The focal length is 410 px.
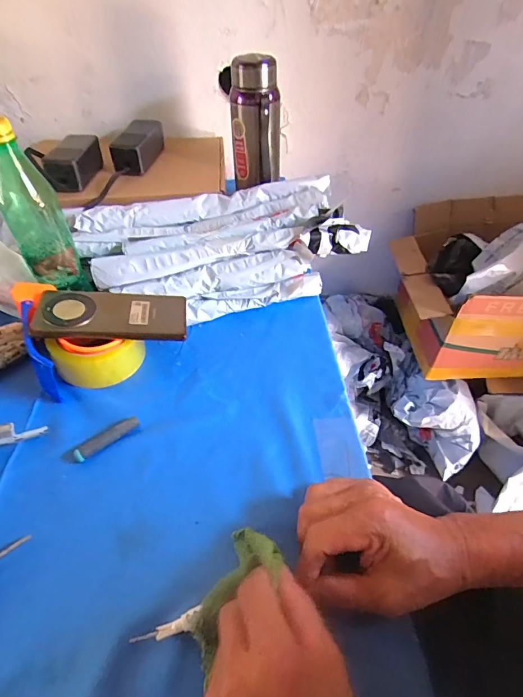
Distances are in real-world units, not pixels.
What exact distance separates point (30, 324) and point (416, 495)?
44.4cm

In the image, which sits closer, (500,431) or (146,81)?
(146,81)

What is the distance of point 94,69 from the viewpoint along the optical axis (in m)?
0.73

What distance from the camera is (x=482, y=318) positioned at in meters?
0.76

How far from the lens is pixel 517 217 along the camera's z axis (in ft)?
3.15

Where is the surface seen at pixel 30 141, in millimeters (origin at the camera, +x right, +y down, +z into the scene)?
(-457, -409, 807)

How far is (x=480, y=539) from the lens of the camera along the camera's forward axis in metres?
0.31

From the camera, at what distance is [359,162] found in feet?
2.83

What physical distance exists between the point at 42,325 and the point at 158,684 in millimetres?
341

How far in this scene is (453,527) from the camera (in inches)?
12.54

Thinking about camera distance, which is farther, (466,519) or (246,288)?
(246,288)

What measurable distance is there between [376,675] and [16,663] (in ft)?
0.84

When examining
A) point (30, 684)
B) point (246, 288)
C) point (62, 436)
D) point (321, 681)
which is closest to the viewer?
point (321, 681)

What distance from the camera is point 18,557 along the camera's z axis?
34.0cm

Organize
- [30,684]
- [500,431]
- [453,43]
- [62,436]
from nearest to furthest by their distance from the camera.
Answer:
[30,684]
[62,436]
[453,43]
[500,431]

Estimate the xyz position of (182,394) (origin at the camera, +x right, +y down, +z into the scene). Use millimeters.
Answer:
(-89, 52, 460)

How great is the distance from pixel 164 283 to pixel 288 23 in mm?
530

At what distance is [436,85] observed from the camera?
2.513 ft

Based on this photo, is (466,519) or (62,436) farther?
(62,436)

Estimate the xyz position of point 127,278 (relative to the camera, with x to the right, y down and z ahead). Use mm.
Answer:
(-170, -89, 517)

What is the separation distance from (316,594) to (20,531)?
257 millimetres

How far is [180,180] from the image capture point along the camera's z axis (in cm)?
71.1

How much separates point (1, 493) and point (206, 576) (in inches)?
8.34
